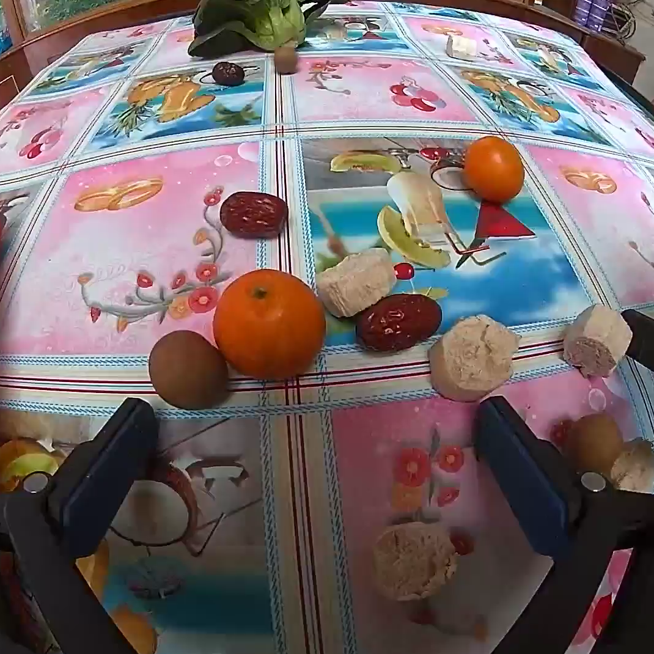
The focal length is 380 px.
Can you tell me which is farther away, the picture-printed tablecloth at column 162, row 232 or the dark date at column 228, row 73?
the dark date
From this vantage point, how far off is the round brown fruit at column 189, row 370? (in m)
It's roughly 0.100 metres from the lens.
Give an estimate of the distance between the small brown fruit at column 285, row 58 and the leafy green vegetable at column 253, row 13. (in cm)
Around 7.6 centimetres, point to point.
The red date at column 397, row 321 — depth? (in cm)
The depth is 11.7 centimetres.
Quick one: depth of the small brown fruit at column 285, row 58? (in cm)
Somewhere near 24.7 centimetres.
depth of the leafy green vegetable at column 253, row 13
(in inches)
That's 10.4 inches.
